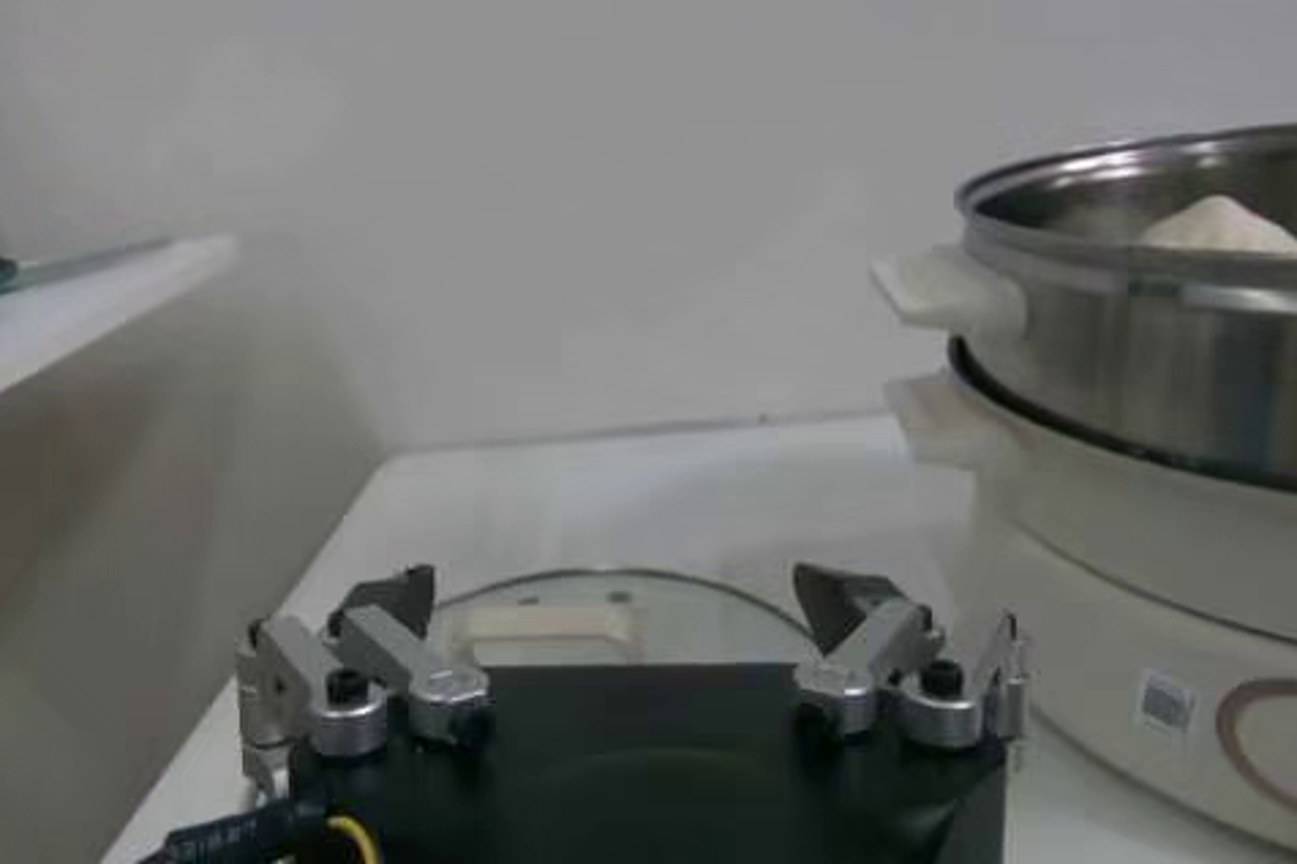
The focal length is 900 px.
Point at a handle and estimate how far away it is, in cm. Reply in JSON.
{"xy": [946, 295], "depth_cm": 35.2}
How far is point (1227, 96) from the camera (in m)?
0.627
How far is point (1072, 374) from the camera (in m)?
0.320
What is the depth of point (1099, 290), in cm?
30.1
